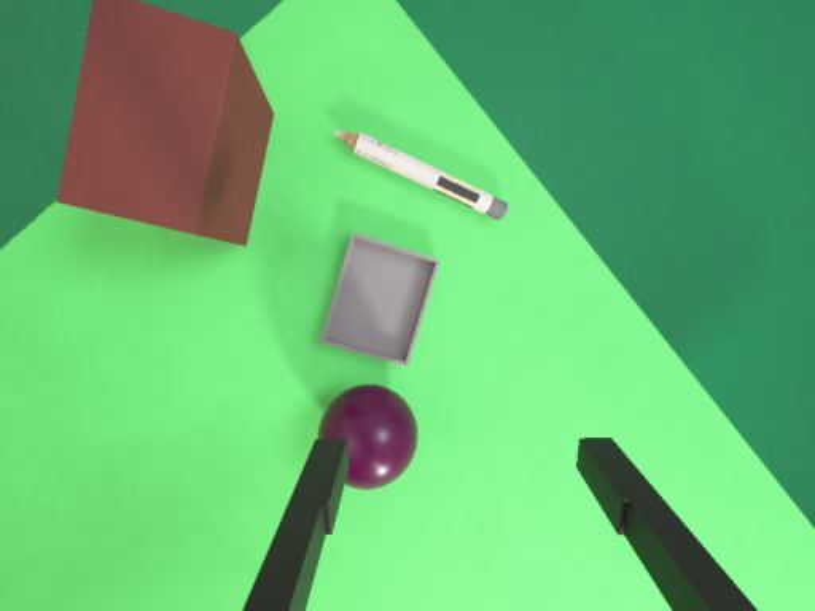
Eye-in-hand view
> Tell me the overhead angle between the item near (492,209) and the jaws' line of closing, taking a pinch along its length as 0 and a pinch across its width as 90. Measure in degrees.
23 deg.
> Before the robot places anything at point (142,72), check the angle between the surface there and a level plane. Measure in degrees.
0 deg.
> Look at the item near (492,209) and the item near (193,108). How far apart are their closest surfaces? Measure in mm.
41 millimeters.
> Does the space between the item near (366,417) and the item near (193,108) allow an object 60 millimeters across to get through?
Yep.
